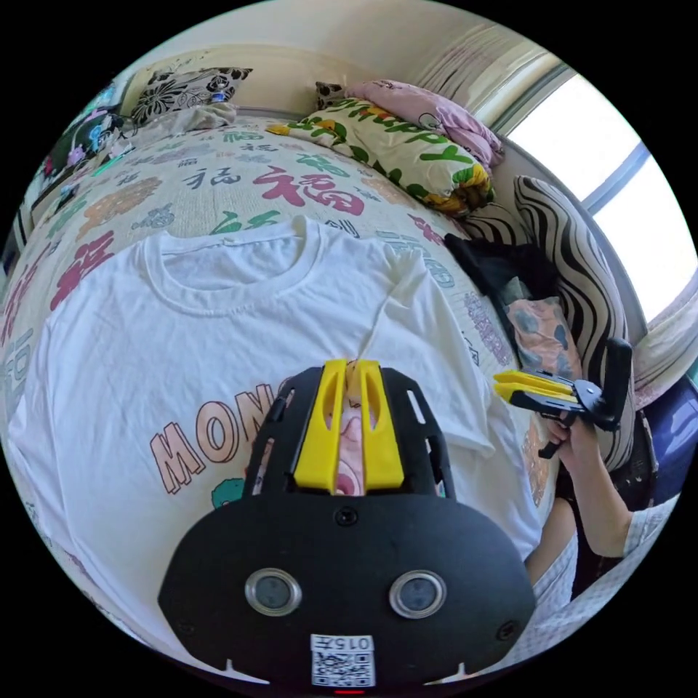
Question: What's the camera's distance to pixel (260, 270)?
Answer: 187 millimeters.

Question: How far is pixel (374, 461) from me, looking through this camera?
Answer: 66 millimeters.

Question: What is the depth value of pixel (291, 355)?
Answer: 169 millimeters.

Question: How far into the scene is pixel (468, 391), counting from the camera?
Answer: 248 millimeters.

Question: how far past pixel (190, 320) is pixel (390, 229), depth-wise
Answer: 219 millimeters.

